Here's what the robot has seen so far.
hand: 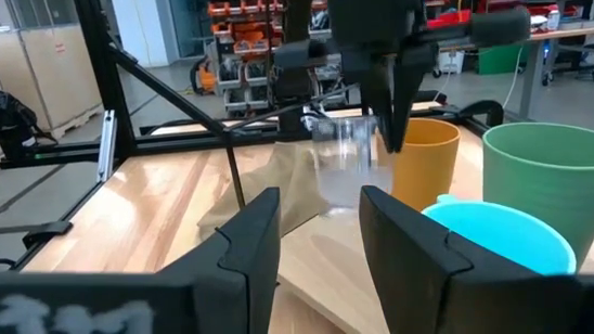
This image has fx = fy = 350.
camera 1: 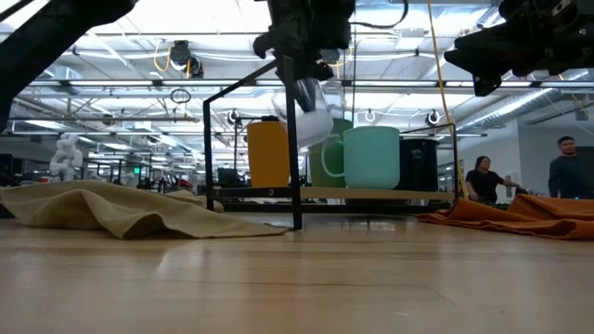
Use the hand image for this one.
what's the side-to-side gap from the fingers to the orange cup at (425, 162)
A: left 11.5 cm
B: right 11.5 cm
B

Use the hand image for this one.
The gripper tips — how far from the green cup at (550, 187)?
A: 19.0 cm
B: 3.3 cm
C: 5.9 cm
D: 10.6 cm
A

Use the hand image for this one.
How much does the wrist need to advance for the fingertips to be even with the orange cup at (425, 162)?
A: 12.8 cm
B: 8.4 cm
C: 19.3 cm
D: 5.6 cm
C

